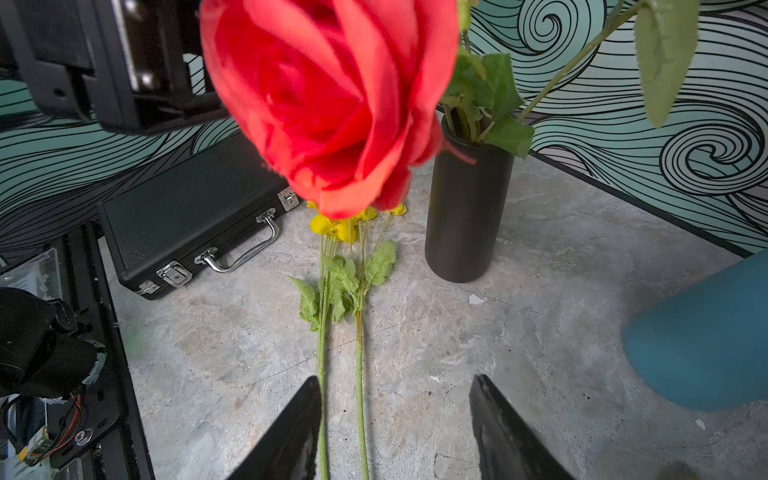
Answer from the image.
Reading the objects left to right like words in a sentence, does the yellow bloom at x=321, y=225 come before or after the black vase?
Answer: Before
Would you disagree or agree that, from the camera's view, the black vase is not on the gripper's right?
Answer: Disagree
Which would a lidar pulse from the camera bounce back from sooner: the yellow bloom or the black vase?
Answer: The black vase
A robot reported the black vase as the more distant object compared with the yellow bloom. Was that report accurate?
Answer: No
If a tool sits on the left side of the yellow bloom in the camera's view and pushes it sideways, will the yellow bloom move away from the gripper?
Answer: No
